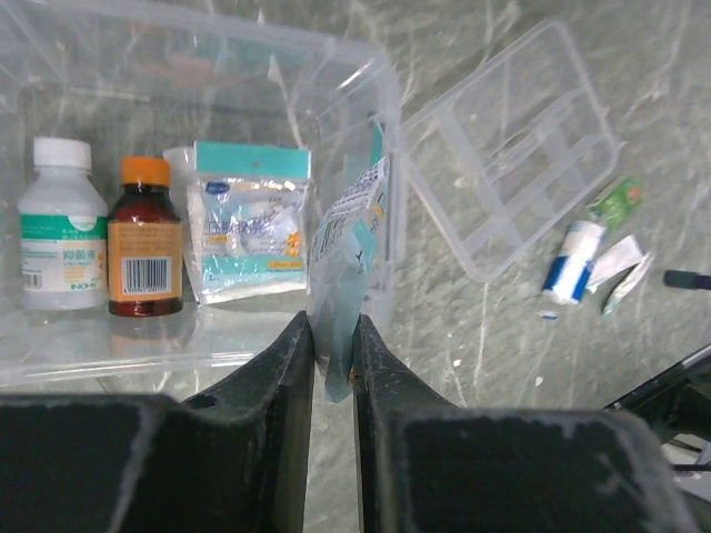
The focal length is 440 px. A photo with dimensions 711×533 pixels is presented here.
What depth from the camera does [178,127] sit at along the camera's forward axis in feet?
0.998

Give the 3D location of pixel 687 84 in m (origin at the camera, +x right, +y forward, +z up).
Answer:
(0.375, 0.485, 0.208)

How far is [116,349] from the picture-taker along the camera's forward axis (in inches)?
8.54

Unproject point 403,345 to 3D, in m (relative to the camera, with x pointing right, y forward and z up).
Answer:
(0.044, 0.388, -0.068)

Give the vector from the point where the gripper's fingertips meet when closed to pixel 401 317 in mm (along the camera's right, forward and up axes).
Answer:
(40, 234, -23)

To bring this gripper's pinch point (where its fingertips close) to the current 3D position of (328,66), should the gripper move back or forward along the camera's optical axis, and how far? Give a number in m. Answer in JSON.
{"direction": "forward", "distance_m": 0.076}

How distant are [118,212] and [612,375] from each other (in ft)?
1.693

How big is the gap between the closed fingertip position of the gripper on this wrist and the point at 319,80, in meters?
0.160

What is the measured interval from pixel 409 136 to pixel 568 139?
0.178 m

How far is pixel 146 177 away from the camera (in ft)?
0.881

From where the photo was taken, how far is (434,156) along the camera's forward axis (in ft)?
1.242

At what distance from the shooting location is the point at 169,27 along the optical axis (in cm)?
18.9

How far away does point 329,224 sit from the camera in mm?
144

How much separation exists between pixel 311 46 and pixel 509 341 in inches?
13.10

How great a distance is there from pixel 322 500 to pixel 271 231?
241 mm

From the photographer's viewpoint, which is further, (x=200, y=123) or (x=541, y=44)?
(x=541, y=44)

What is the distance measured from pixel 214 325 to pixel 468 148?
264 mm

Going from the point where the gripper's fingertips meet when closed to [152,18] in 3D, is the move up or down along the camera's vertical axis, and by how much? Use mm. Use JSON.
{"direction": "up", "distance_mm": 128}

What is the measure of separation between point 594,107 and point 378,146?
0.314 metres

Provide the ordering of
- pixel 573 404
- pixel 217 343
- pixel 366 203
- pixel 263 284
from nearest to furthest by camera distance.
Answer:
pixel 366 203
pixel 217 343
pixel 263 284
pixel 573 404

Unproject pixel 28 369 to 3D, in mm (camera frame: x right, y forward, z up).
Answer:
(-142, 188, -44)

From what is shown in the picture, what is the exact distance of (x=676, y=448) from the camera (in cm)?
53.2

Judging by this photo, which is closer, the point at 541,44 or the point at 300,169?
the point at 300,169

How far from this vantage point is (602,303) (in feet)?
1.547

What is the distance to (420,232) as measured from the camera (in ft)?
1.252

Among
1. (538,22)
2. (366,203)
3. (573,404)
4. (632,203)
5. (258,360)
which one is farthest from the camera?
(573,404)

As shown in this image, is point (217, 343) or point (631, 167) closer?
point (217, 343)
